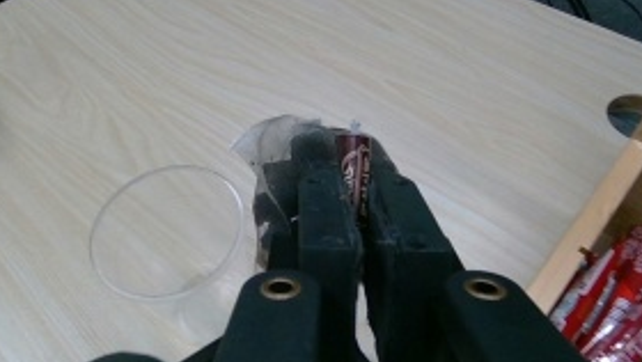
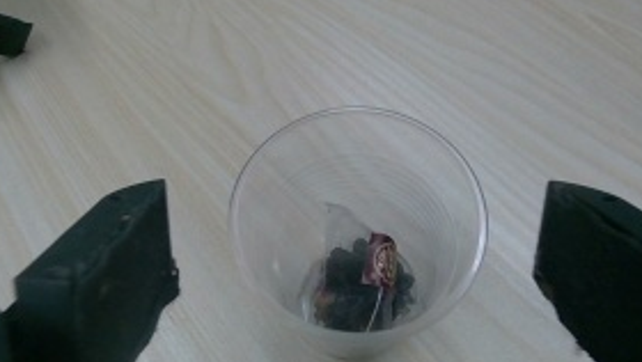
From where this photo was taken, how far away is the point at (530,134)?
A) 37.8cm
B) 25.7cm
B
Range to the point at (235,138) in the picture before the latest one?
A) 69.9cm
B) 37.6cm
B
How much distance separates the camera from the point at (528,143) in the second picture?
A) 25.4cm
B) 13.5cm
A
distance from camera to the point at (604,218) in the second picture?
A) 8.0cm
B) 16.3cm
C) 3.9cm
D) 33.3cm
A
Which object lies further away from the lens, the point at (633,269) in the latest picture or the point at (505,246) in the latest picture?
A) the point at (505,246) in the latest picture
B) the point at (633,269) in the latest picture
A
